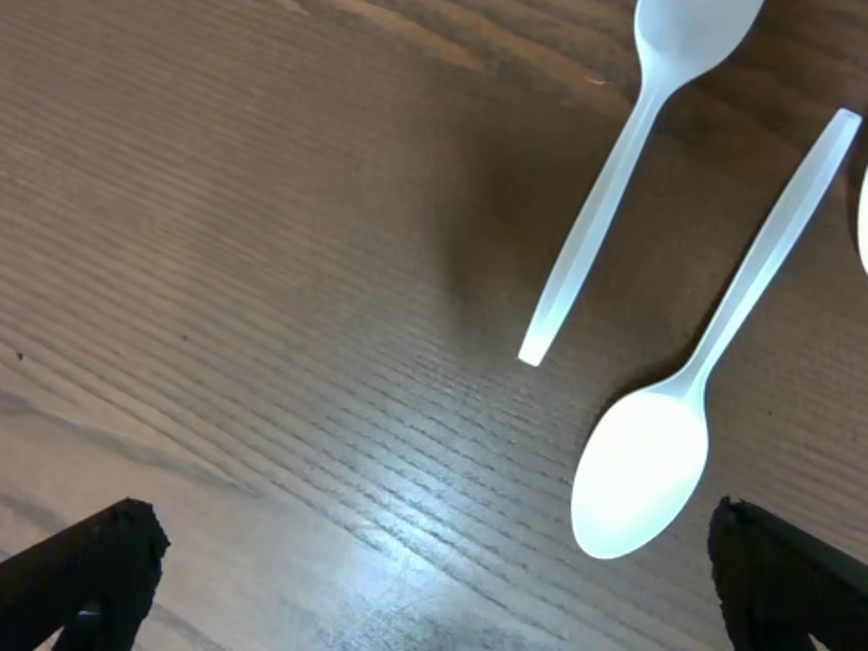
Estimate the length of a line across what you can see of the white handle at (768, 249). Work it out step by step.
Physical span ≈ 10.1 cm
Endpoints: (688, 380), (852, 114)
Span in the image = √((852 - 688)² + (380 - 114)²) = 312 px
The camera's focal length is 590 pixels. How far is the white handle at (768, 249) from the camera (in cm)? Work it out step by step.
Depth = focal length · physical span / span in the image = 590 · 10.1 / 312 = 19.1 cm
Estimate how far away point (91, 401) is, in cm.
24.4
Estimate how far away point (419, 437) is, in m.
0.22
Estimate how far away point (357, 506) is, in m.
0.23
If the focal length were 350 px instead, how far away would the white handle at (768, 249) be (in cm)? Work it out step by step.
Depth = focal length · physical span / span in the image = 350 · 10.1 / 312 = 11.3 cm
